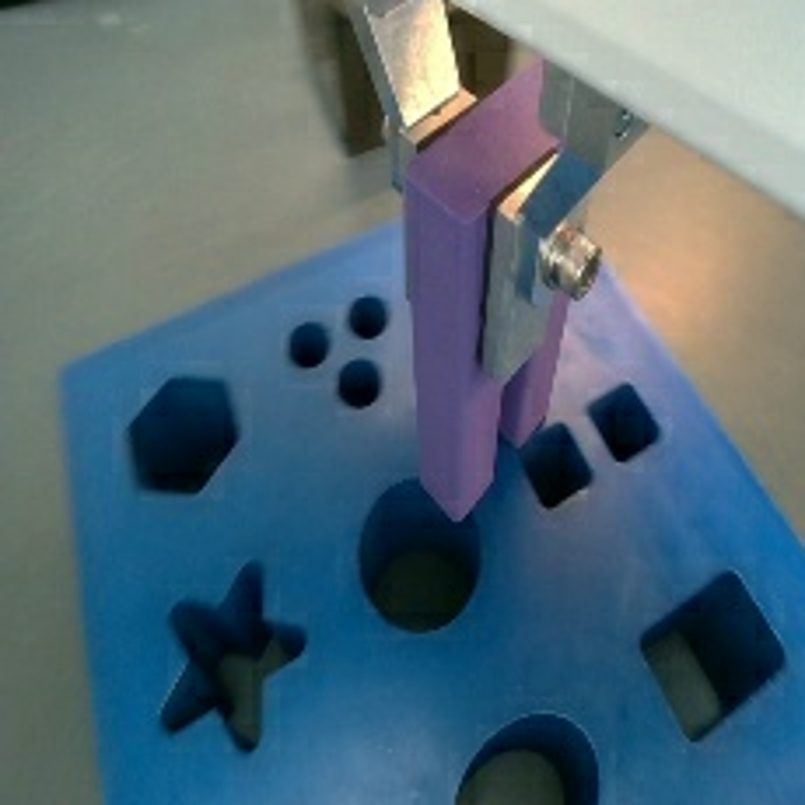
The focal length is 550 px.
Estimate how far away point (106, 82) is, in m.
0.388
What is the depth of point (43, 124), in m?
0.367
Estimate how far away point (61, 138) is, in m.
0.361
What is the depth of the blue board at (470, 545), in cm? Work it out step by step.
Physical size ≈ 25.2 cm
Opposite edges: (82, 545), (799, 545)
Size in pixels = 799 - 82 = 717 px
Distance from the camera = focal length * physical size / size in pixels = 550 * 25.2 / 717 = 19.3 cm
